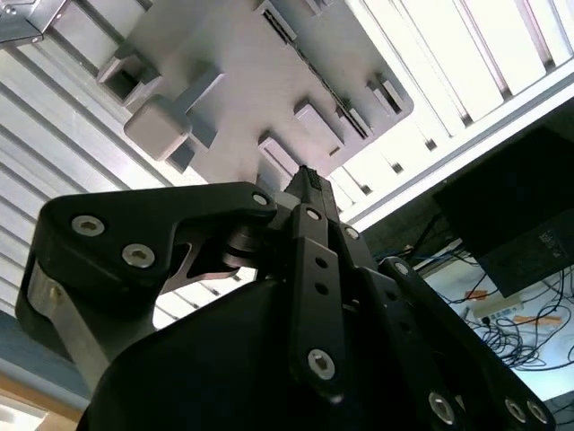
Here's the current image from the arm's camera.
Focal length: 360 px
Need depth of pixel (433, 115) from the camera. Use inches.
I'd estimate 13.5 in.

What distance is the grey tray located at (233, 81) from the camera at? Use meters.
Its depth is about 0.321 m.

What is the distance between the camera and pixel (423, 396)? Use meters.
Approximately 0.069 m.

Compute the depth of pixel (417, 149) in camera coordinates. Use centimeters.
Approximately 36.2 cm.

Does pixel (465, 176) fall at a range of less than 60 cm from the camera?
no

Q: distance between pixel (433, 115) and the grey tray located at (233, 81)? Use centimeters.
About 19.3 cm, straight-line.

